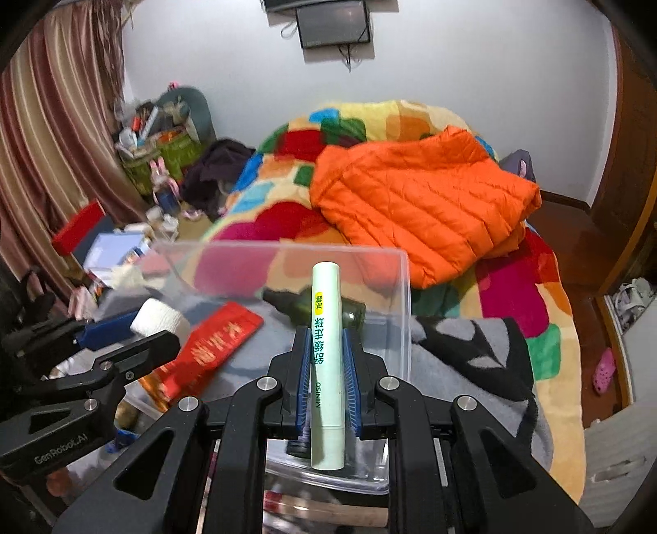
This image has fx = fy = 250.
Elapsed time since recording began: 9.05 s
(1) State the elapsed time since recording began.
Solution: 9.05 s
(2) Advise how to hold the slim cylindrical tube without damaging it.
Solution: Grip its sides gently
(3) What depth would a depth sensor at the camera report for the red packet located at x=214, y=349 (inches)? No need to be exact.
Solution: 8 in
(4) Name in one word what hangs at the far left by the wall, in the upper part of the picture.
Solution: Curtain
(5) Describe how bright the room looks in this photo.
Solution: Fairly evenly lit, moderately bright
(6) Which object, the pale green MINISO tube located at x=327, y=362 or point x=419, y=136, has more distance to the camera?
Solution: point x=419, y=136
